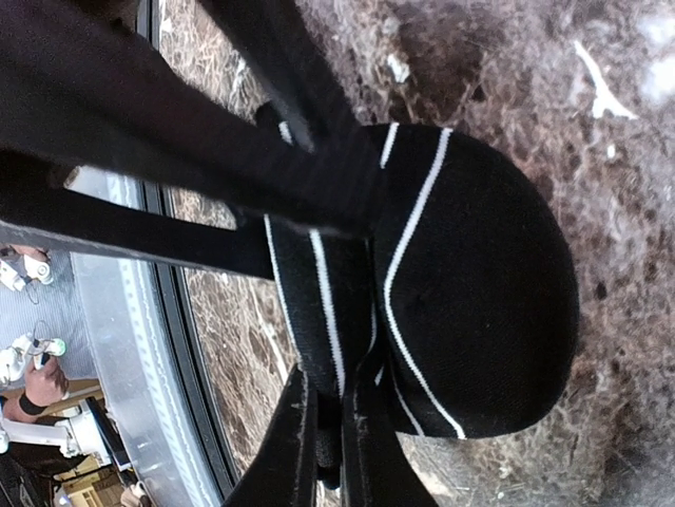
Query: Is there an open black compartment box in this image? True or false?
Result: false
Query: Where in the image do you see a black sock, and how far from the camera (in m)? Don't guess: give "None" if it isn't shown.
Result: x=475, y=285, 0.066m
